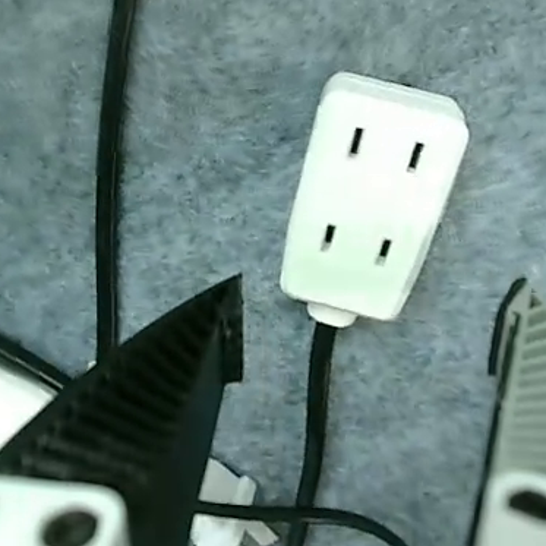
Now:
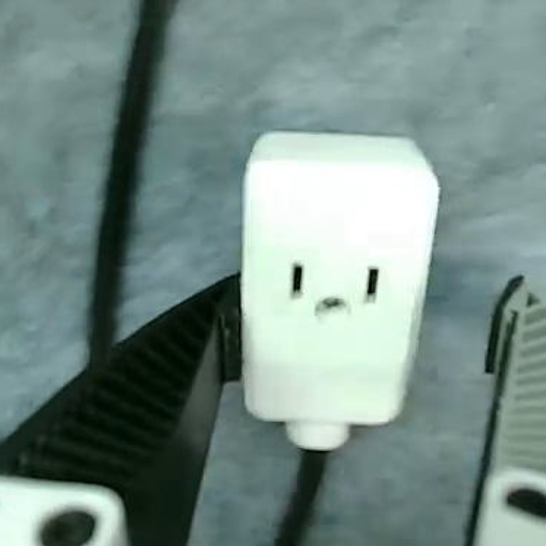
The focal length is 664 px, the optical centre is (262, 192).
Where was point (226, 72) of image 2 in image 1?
[190, 17]
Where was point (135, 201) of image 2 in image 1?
[126, 130]
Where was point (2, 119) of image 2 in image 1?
[17, 69]
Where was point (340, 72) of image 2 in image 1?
[279, 10]
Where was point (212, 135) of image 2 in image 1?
[183, 70]
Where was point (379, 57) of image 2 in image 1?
out of view
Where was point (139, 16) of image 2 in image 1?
out of view
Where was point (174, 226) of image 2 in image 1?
[159, 148]
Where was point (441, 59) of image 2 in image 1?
out of view
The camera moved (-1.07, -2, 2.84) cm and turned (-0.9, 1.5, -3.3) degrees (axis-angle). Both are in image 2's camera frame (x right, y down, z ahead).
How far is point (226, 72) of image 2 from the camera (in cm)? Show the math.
Match in image 1: (190, 17)
Lens distortion: small
Without the rotation = (190, 17) rotated by (0.9, -1.5, 3.3) degrees = (183, 1)
Parallax in y = 1 - 72 = -71 px
Pixels from centre = 1 - 192 = -191 px
Depth = (focal length · move down - pixels from centre · move ahead) / parallax = (664 · (-2) - (-191) · 2.84) / (-71) = (-1328 - (-542.44)) / (-71) = -785.56 / (-71) = 11.1 cm
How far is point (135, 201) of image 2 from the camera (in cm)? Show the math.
Match in image 1: (126, 130)
Lens distortion: small
Without the rotation = (126, 130) rotated by (0.9, -1.5, 3.3) degrees = (112, 111)
Parallax in y = 111 - 201 = -90 px
Pixels from centre = 111 - 192 = -81 px
Depth = (focal length · move down - pixels from centre · move ahead) / parallax = (664 · (-2) - (-81) · 2.84) / (-90) = (-1328 - (-230.04)) / (-90) = -1097.96 / (-90) = 12.2 cm
